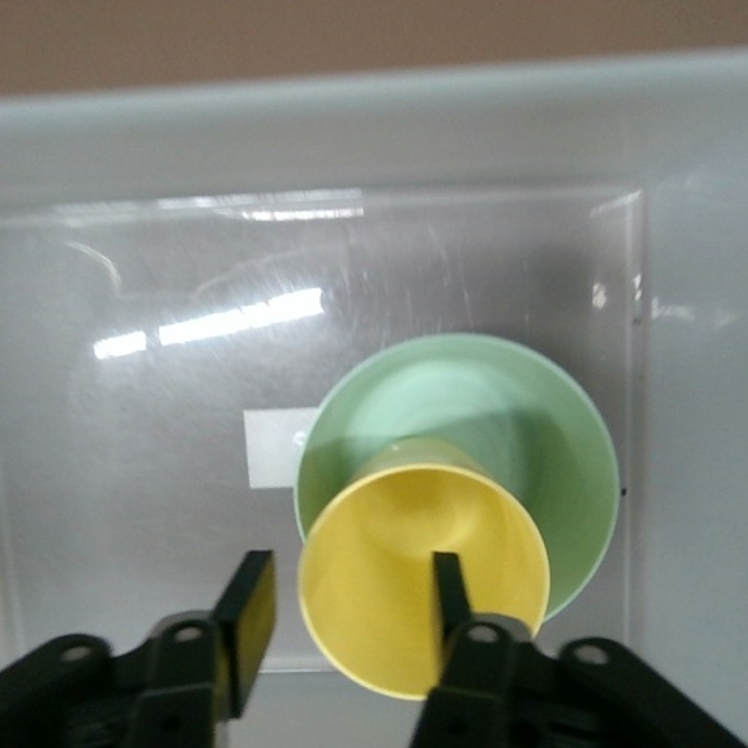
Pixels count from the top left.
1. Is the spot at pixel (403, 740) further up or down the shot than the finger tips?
Down
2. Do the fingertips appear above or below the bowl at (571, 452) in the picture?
Below
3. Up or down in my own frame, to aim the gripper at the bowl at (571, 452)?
Up
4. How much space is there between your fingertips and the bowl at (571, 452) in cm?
Around 12.0 cm
